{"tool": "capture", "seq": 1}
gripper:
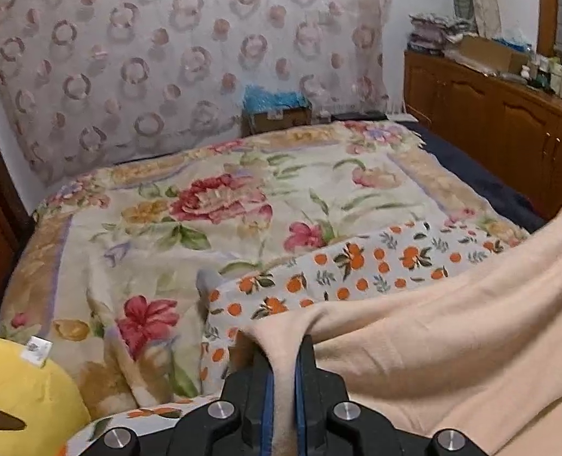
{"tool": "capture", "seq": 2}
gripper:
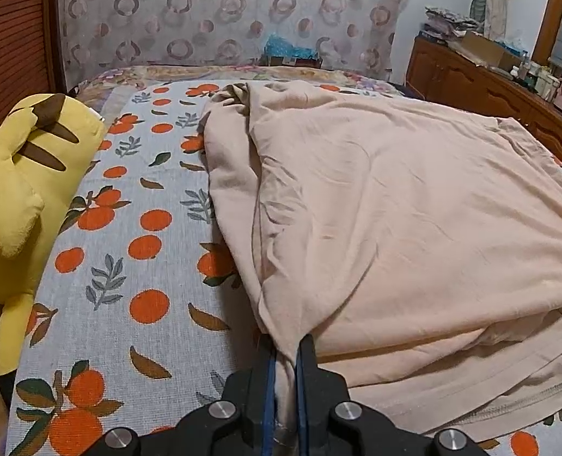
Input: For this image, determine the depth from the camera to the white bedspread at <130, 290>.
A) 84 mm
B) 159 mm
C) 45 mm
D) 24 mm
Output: B)
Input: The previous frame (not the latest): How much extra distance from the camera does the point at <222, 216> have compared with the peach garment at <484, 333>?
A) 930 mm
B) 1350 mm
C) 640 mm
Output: C)
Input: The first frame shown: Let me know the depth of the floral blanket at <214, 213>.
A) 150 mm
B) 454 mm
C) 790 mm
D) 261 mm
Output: C)
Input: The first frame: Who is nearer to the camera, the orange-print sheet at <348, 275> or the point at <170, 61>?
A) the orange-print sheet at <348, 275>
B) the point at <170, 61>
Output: A)
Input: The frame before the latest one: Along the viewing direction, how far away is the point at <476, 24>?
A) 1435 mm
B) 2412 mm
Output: A)
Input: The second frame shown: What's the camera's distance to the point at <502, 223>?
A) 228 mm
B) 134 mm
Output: A)
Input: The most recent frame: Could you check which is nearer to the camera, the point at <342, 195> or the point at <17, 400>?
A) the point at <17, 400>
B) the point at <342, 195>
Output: A)
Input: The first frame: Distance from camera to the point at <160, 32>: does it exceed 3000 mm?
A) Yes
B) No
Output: B)
